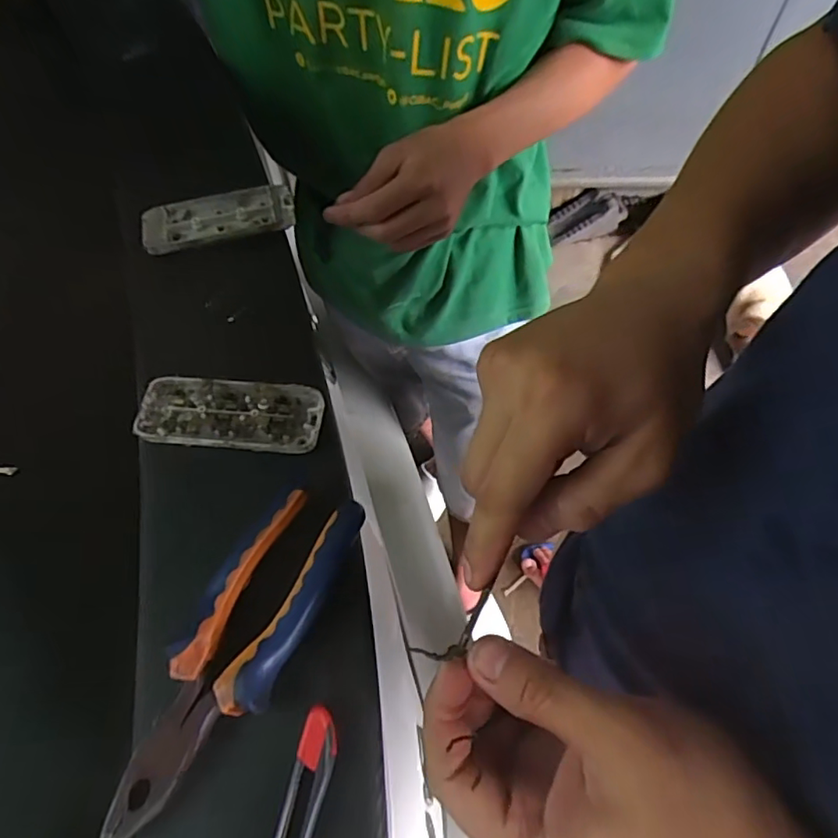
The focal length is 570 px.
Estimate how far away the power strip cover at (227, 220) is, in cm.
43.3
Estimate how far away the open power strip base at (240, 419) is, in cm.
35.2
